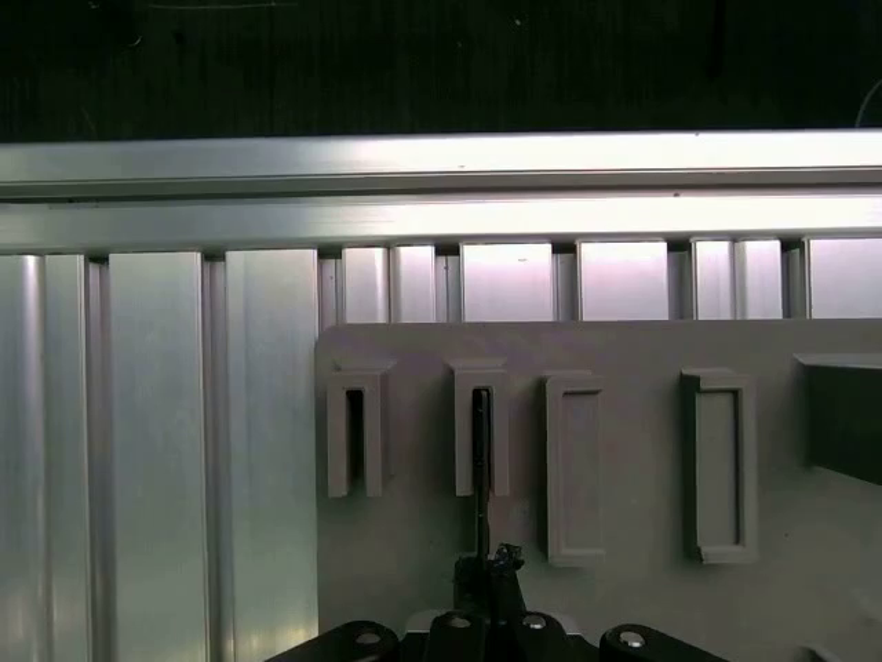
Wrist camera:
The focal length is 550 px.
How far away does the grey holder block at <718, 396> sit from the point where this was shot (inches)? 6.7 in
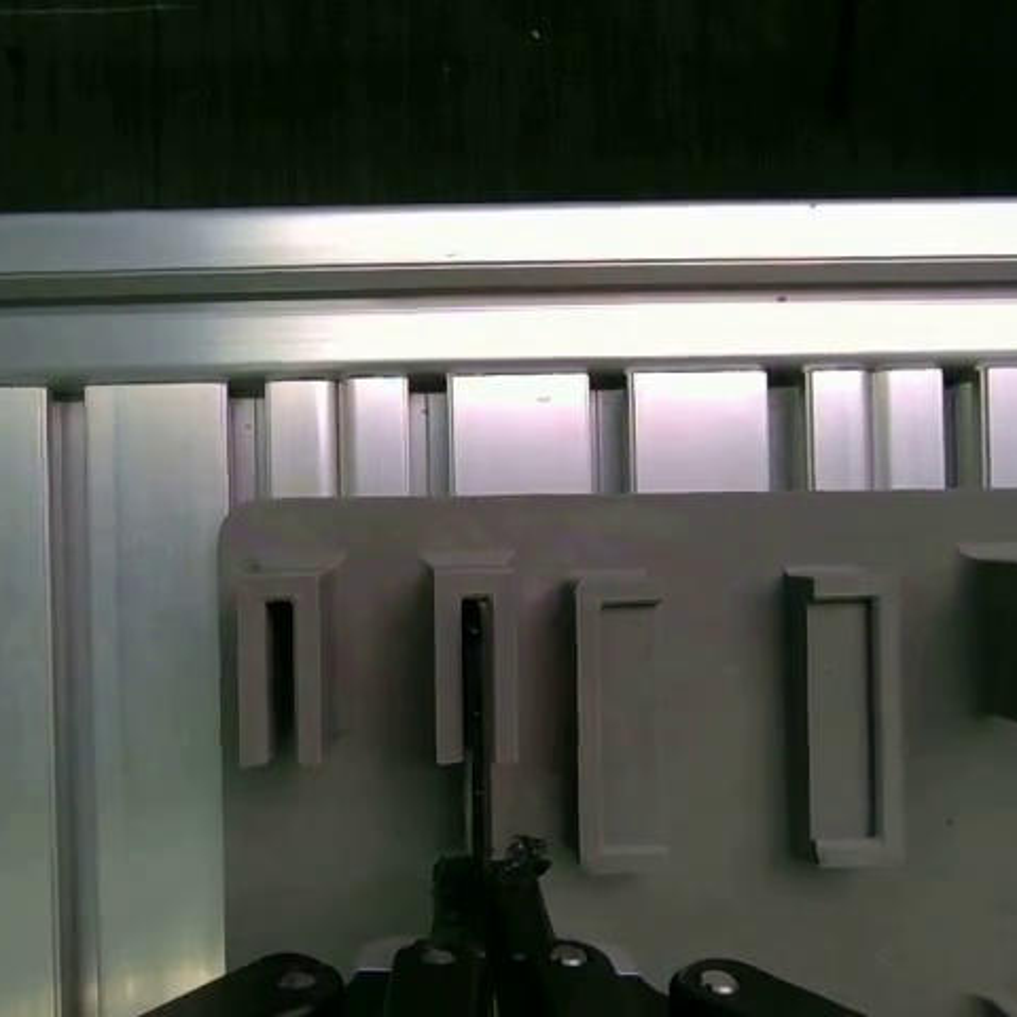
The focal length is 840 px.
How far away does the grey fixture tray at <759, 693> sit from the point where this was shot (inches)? 7.0 in
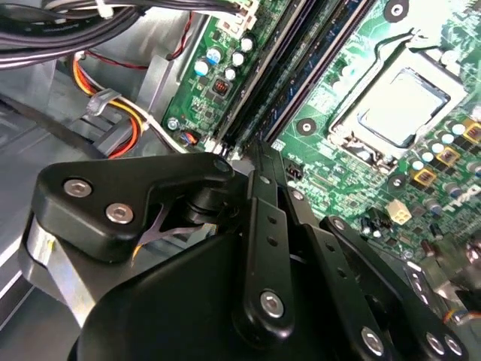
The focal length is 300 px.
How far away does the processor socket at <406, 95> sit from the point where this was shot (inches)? 6.5 in
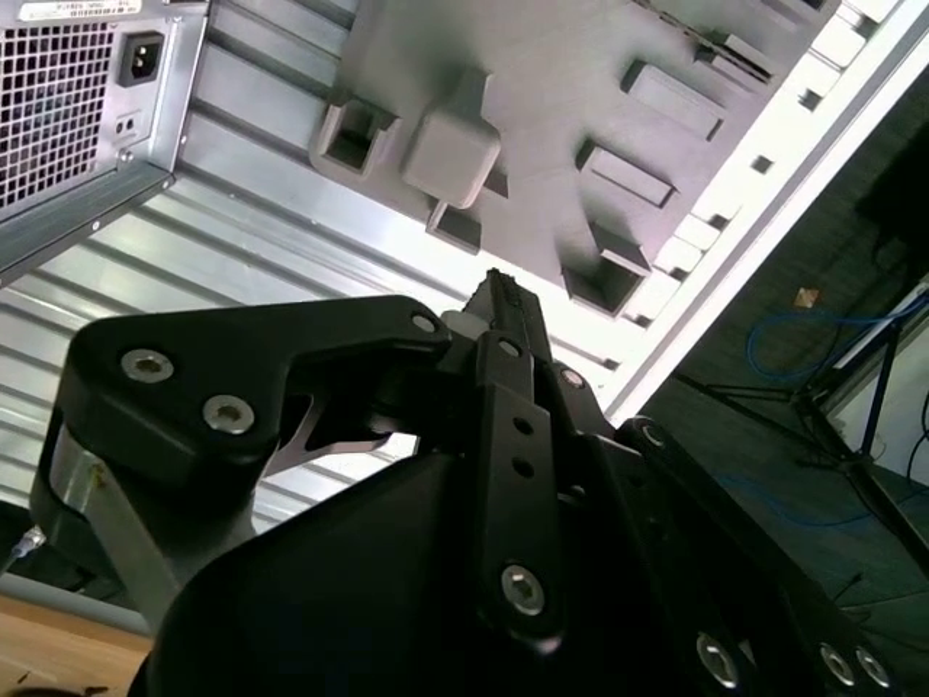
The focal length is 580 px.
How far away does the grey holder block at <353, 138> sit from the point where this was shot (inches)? 12.5 in
